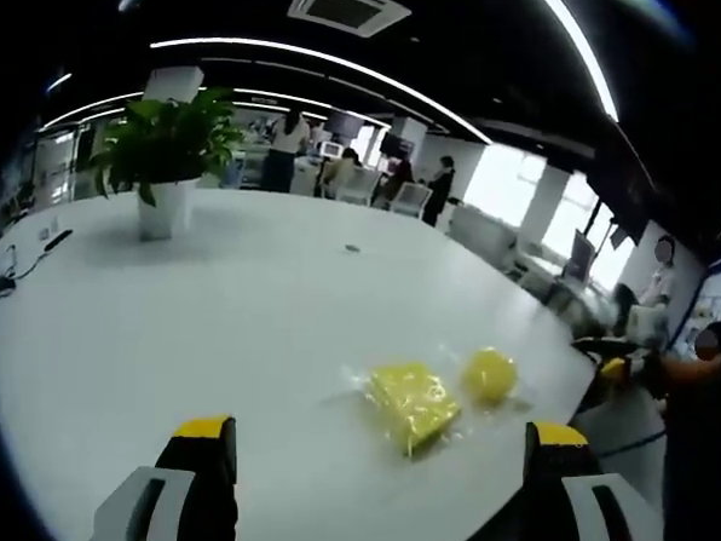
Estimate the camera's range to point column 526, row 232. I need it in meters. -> approximately 4.237 meters
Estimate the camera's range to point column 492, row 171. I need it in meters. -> approximately 4.835 meters
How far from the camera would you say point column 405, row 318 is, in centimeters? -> approximately 42.7 centimeters
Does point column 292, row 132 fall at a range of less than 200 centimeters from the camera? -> no
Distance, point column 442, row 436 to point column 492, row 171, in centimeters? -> approximately 591.4 centimeters
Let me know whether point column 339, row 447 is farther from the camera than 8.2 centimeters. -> yes
